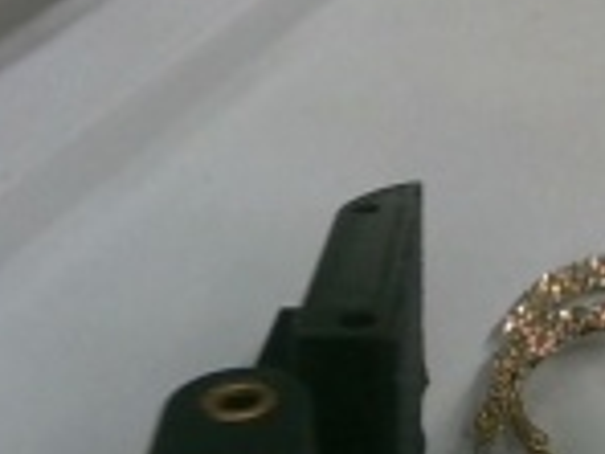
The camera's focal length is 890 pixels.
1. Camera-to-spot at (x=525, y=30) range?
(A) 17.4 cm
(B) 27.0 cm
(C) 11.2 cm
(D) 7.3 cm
A
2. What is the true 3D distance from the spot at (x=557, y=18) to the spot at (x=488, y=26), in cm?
1.5 cm
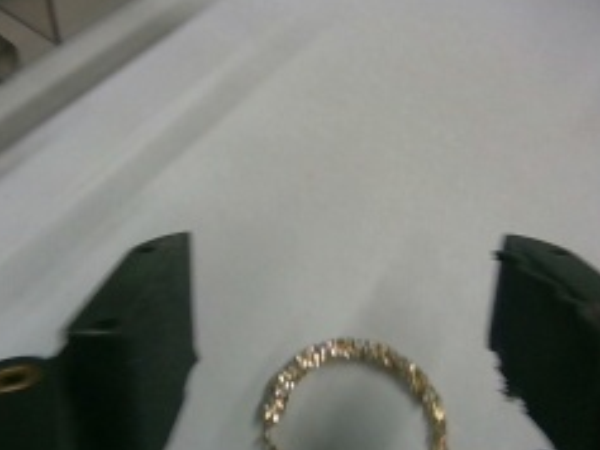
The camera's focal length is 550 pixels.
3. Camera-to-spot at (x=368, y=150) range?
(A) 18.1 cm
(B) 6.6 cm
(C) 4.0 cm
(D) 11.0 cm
A
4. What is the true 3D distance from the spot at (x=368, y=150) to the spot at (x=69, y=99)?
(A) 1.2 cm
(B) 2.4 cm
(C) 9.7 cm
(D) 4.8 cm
C
